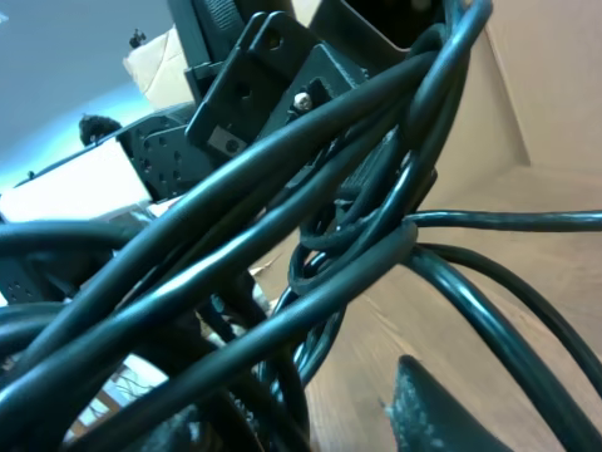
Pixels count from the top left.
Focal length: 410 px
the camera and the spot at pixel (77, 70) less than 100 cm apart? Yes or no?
No

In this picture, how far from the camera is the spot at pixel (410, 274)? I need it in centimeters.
82.7 cm

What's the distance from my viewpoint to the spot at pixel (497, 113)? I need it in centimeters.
99.9 cm

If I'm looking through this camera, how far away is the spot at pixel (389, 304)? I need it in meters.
0.765 m

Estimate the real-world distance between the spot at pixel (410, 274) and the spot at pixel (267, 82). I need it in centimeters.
71.4 cm

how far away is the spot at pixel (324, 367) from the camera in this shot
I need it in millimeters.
699 mm

